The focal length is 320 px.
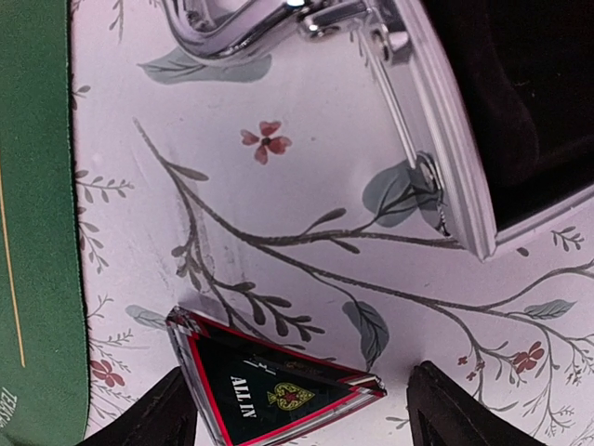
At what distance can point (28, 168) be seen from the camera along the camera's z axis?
74mm

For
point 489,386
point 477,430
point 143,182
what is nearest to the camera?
point 477,430

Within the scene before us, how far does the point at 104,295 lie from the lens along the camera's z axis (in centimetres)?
8.6

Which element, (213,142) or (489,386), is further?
(489,386)

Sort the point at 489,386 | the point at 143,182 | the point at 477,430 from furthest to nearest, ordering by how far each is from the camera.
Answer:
1. the point at 489,386
2. the point at 143,182
3. the point at 477,430

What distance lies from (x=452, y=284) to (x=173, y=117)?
91mm

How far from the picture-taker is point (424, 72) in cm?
4.2

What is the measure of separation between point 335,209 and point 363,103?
2.8cm

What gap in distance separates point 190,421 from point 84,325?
0.049 metres

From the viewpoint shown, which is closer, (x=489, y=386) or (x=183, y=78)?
(x=183, y=78)

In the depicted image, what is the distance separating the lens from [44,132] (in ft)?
0.234

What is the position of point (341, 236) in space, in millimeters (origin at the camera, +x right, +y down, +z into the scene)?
(12, 3, 82)

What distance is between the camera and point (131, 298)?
0.086 m

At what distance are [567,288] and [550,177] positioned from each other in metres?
0.072

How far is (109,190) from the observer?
7.8 cm

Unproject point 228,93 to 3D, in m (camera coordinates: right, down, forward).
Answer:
(-0.017, -0.032, 0.072)

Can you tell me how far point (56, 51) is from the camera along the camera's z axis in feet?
0.214

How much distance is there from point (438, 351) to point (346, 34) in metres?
0.098

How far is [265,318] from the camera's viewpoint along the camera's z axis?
0.088 metres

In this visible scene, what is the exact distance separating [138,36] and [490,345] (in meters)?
0.147

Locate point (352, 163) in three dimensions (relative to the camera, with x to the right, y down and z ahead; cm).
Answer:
(1.4, -1.5, 7.7)

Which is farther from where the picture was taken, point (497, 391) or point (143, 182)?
point (497, 391)

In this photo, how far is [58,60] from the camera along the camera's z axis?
66 mm
